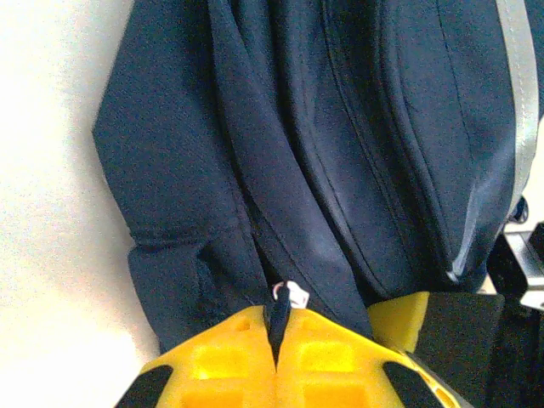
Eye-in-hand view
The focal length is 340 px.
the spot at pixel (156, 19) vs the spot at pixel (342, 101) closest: The spot at pixel (156, 19)
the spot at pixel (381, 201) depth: 0.155m
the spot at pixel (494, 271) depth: 0.214m
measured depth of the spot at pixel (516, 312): 0.162m
